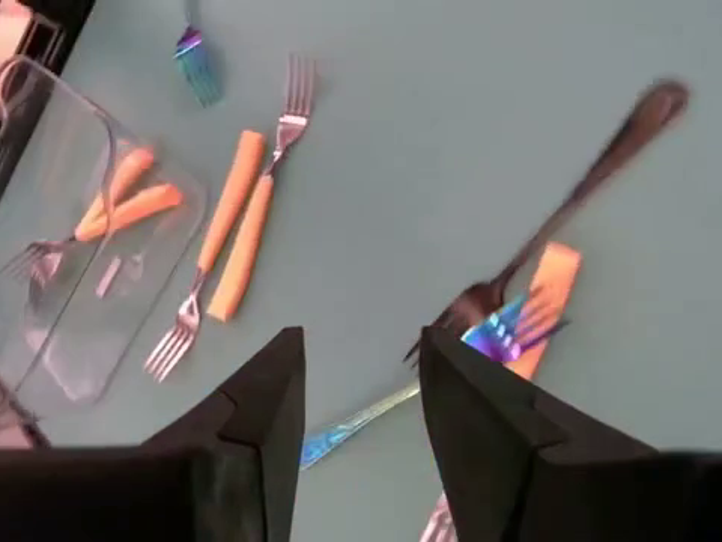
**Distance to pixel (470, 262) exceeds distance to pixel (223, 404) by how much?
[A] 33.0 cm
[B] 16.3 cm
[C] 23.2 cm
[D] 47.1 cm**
C

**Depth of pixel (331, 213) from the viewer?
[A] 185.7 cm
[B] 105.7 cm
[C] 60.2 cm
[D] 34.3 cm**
D

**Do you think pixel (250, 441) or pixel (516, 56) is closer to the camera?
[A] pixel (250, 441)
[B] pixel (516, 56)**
A

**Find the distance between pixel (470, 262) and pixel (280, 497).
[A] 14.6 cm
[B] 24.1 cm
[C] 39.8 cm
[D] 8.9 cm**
B

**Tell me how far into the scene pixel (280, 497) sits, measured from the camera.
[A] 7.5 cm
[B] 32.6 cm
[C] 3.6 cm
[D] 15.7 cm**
A

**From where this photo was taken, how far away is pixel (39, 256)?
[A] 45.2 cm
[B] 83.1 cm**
A

